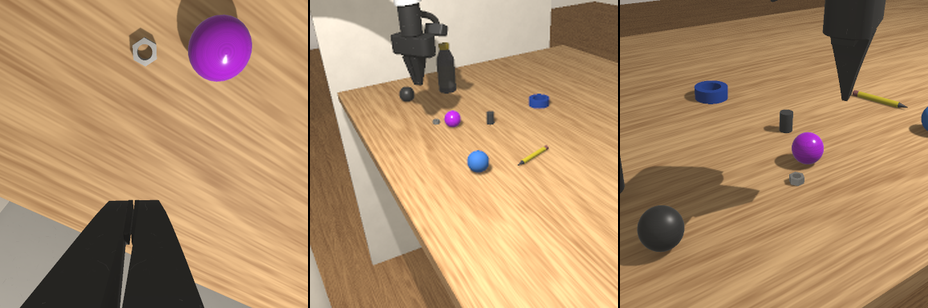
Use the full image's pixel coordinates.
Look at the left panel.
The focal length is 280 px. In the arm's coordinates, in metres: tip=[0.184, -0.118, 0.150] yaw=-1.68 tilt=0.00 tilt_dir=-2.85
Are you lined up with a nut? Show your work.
Nut: at (138, 58)
Spot straight below the gripper: (144, 116)
Gap right in the picture ~ -0.002 m
Gap up in the picture ~ 0.044 m
Picture right, in the arm's axes = (cos(yaw), sin(yaw)) = (cos(-1.68), sin(-1.68)) = (-0.109, -0.994)
Picture up, in the arm's axes = (-sin(yaw), cos(yaw)) = (0.994, -0.109)
Move = gap right * picture right + gap up * picture up = -0.002 * (-0.109, -0.994) + 0.044 * (0.994, -0.109) = (0.044, -0.003) m
Goal = tip + move = (0.184, -0.118) + (0.044, -0.003) = (0.228, -0.121) m
Distance to move = sqrt(0.044**2 + (-0.003)**2) = 0.044 m
Lined up (within 0.02 m)? 0.044 >= 0.02, so no
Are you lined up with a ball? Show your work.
Ball: at (219, 47)
Spot straight below the gripper: (144, 116)
Gap right in the picture ~ 0.047 m
Gap up in the picture ~ 0.052 m
Picture right, in the arm's axes = (cos(yaw), sin(yaw)) = (cos(-1.68), sin(-1.68)) = (-0.109, -0.994)
Picture up, in the arm's axes = (-sin(yaw), cos(yaw)) = (0.994, -0.109)
Move = gap right * picture right + gap up * picture up = 0.047 * (-0.109, -0.994) + 0.052 * (0.994, -0.109) = (0.047, -0.052) m
Goal = tip + move = (0.184, -0.118) + (0.047, -0.052) = (0.231, -0.170) m
Distance to move = sqrt(0.047**2 + (-0.052)**2) = 0.070 m
Lined up (within 0.02 m)? 0.070 >= 0.02, so no
